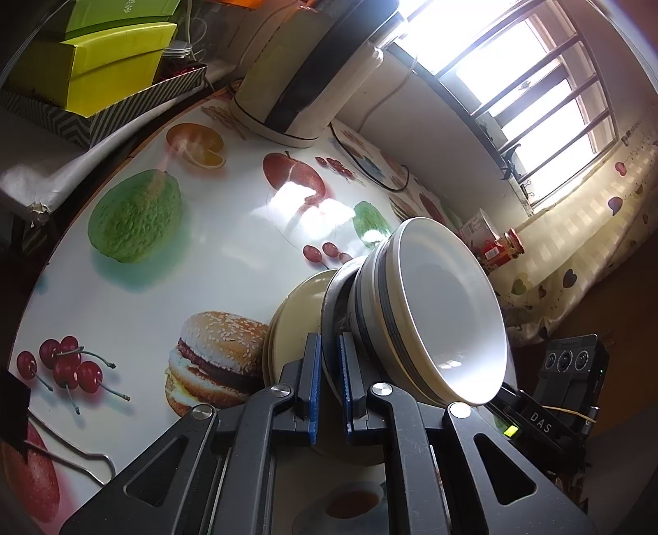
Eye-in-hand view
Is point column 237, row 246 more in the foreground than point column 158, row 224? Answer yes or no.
No
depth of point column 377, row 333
Approx. 100 millimeters
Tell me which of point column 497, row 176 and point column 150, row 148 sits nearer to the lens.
Point column 150, row 148
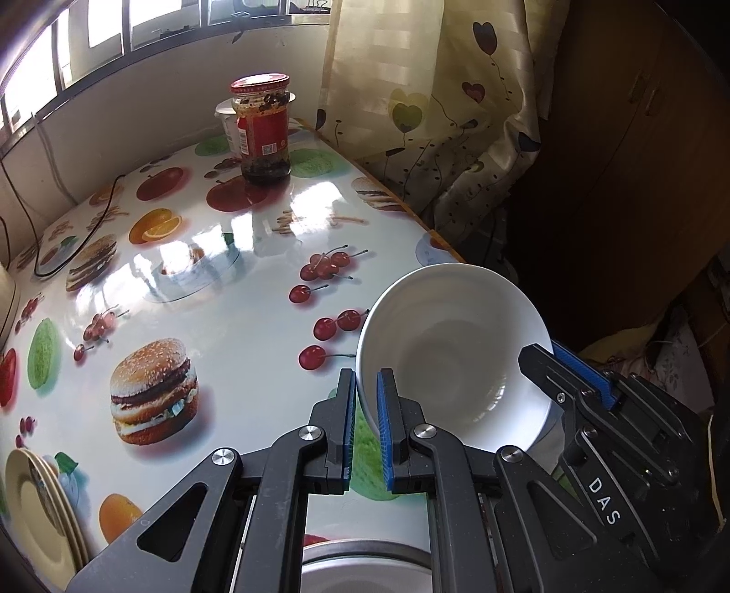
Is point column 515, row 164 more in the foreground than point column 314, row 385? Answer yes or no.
No
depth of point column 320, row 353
Approx. 206 millimeters
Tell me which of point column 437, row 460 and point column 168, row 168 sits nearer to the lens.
Point column 437, row 460
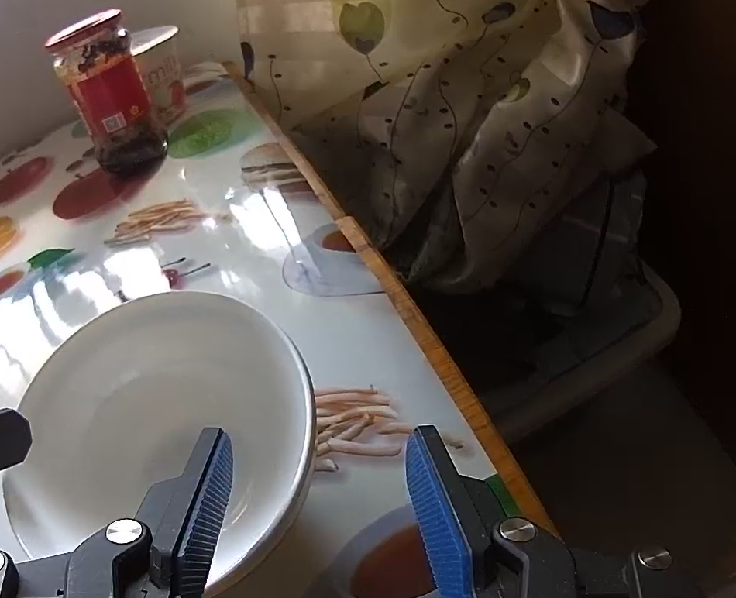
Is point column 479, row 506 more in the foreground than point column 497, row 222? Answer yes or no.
Yes
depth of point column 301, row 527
Approx. 161 millimeters
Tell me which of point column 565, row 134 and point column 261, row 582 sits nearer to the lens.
Point column 261, row 582
